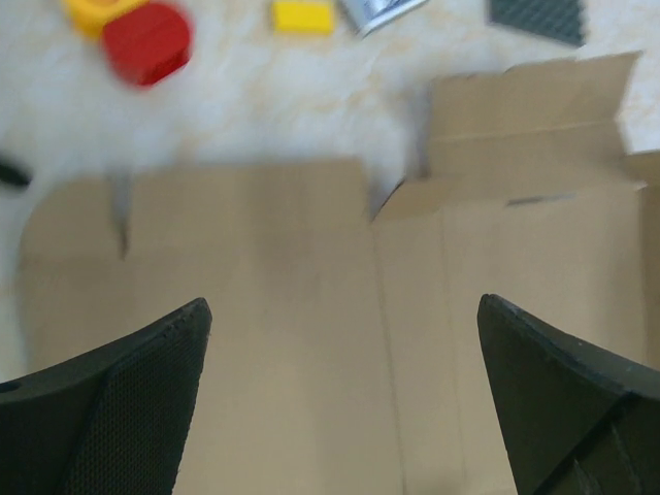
real distance the surface at (176, 245) to the surface at (619, 126): 38.0 cm
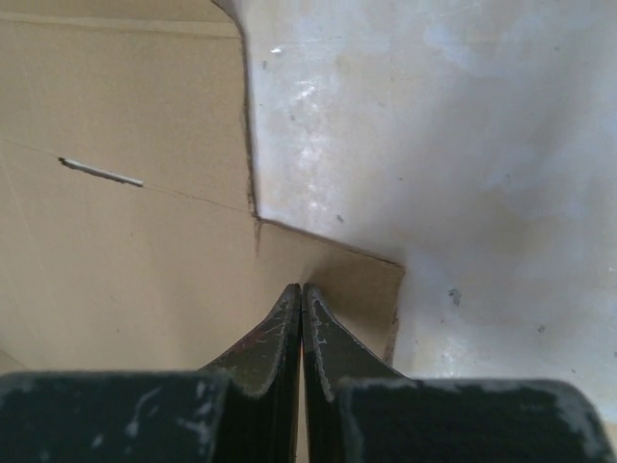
real distance the surface at (155, 194) to the surface at (429, 72): 12.7 cm
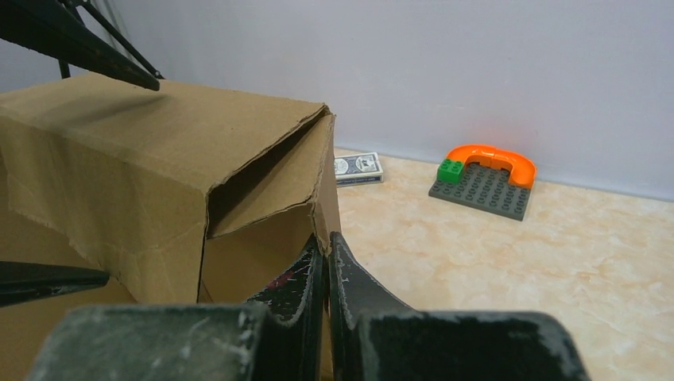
real distance the surface at (191, 37) to the surface at (503, 155): 62.5 cm
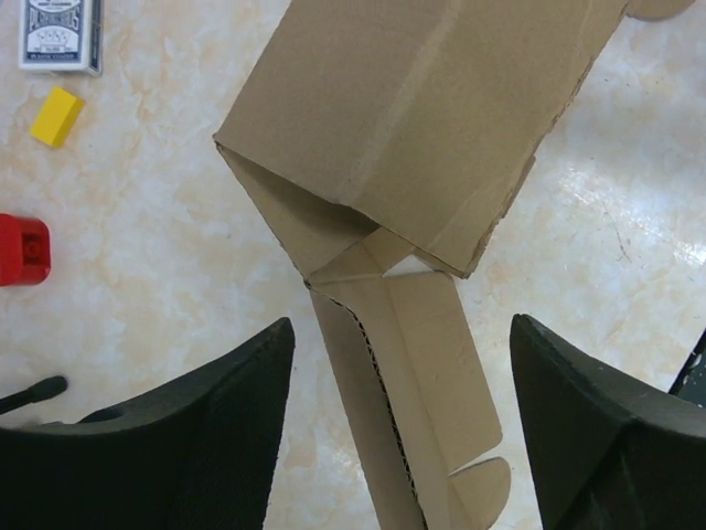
real distance the surface at (590, 251) to the surface at (632, 181): 7.0 cm
